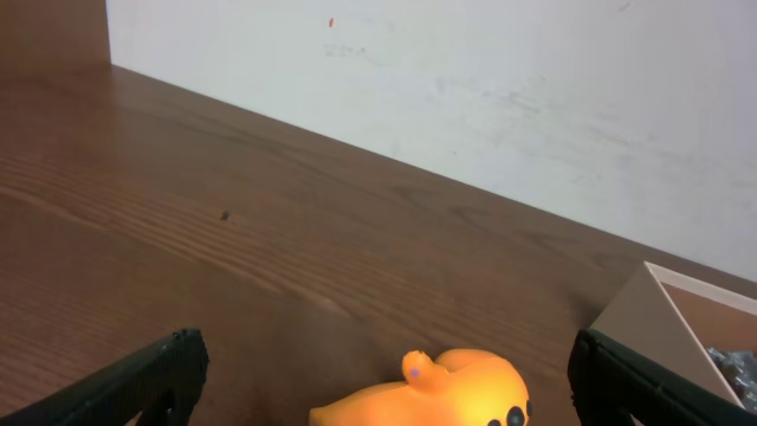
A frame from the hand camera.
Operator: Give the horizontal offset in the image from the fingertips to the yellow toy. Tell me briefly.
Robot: About 4.8 cm to the right, I think.
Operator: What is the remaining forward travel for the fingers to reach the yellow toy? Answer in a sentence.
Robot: The yellow toy is 7.7 cm ahead.
